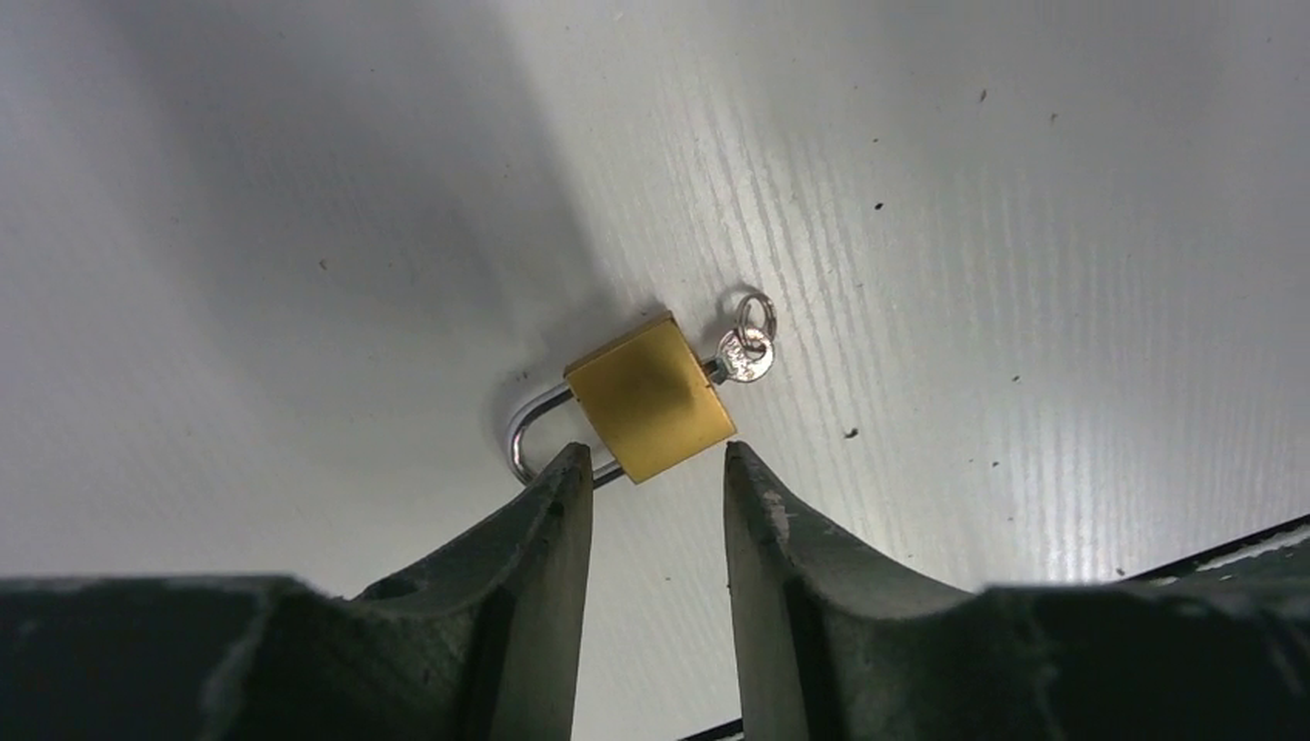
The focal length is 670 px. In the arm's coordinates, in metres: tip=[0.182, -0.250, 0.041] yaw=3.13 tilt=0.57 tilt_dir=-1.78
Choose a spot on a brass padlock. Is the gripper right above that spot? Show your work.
Brass padlock: pixel (638, 385)
Where the gripper would land: (646, 420)
Error right in the image ≈ -0.002 m
Error up in the image ≈ 0.010 m
Image right, in the arm's axes = (cos(yaw), sin(yaw)) = (cos(3.13), sin(3.13)) = (-1.000, 0.012)
Image up, in the arm's axes = (-sin(yaw), cos(yaw)) = (-0.012, -1.000)
Move = error right · image right + error up · image up = -0.002 · (-1.000, 0.012) + 0.010 · (-0.012, -1.000) = (0.002, -0.010) m
Goal = tip + move = (0.182, -0.250) + (0.002, -0.010) = (0.184, -0.260) m
Length of the move = √(0.002² + (-0.010)²) = 0.010 m
Lined up (within 0.02 m)? 0.010 < 0.02, so yes
